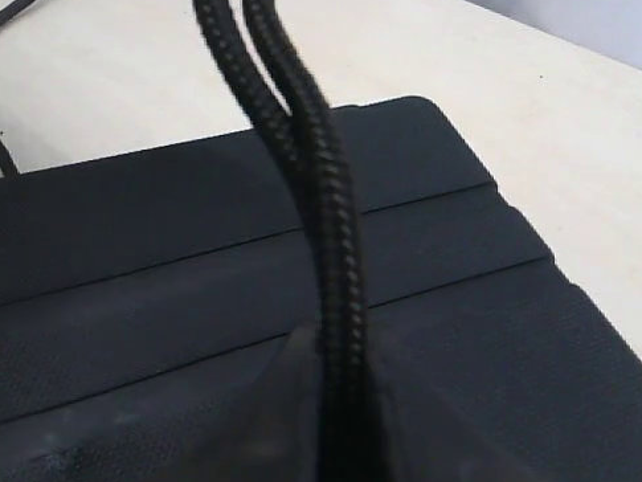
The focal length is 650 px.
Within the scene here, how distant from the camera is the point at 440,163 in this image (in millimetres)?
258

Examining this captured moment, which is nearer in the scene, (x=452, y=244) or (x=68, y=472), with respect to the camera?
(x=68, y=472)

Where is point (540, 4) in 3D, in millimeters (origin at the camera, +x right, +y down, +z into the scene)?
(163, -176, 482)

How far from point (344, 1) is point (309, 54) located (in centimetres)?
8.0

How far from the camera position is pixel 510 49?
0.457m

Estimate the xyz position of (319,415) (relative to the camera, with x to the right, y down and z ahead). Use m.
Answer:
(0.000, 0.023, 0.086)

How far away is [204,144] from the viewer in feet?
0.828

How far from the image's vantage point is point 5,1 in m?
0.424

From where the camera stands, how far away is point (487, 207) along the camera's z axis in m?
0.245

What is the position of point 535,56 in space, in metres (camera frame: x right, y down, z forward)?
(0.150, -0.130, 0.455)

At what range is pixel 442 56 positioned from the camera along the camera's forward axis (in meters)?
0.441

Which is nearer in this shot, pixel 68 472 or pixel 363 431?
pixel 363 431

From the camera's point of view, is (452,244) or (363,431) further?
(452,244)

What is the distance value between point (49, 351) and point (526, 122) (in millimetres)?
311

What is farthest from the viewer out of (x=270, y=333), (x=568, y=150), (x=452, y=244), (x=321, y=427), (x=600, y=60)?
(x=600, y=60)

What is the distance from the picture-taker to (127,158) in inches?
9.61

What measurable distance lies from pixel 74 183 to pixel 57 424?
3.60 inches

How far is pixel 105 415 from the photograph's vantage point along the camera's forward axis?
0.179 meters

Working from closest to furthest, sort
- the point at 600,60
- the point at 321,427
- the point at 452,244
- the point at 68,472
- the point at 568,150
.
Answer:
the point at 321,427
the point at 68,472
the point at 452,244
the point at 568,150
the point at 600,60

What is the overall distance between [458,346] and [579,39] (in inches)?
14.35

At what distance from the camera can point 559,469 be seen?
180mm

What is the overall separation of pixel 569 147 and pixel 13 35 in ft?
1.129

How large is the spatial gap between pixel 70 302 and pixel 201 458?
0.478ft
